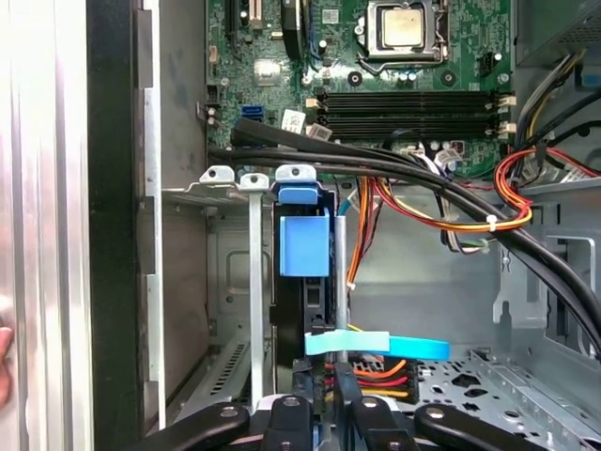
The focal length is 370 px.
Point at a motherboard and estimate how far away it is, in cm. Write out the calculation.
Position in the image: (366, 69)
Edges: (208, 88), (511, 88)
Size in the image = 511 - 208 = 303 px
Real size ~ 24.3 cm
Distance from the camera = focal length * real size / size in the image = 370 * 24.3 / 303 = 29.7 cm
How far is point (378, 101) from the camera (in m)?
0.294
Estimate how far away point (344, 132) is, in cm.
29.3
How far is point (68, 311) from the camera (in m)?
0.324
